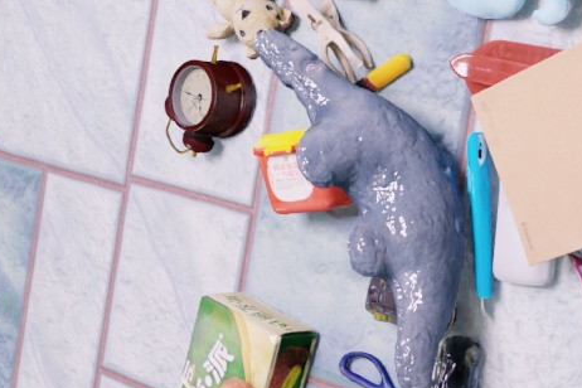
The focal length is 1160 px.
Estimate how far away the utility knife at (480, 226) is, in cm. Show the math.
Edge pixels: (478, 130), (481, 299)
Actual size across the line of sight ≈ 14.8 cm
Apparent size = √((481 − 478)² + (299 − 130)²) = 169 px
Distance from the camera = focal length × actual size / apparent size = 1160 × 14.8 / 169 = 101.6 cm
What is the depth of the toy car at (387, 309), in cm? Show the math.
Edge pixels: (366, 292), (453, 327)
Actual size across the line of sight ≈ 8.5 cm
Apparent size = √((453 − 366)² + (327 − 292)²) = 94 px
Distance from the camera = focal length × actual size / apparent size = 1160 × 8.5 / 94 = 104.9 cm
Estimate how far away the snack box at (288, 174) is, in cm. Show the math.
Edge pixels: (287, 130), (314, 212)
Actual size across the line of sight ≈ 8.2 cm
Apparent size = √((314 − 287)² + (212 − 130)²) = 86 px
Distance from the camera = focal length × actual size / apparent size = 1160 × 8.2 / 86 = 110.6 cm
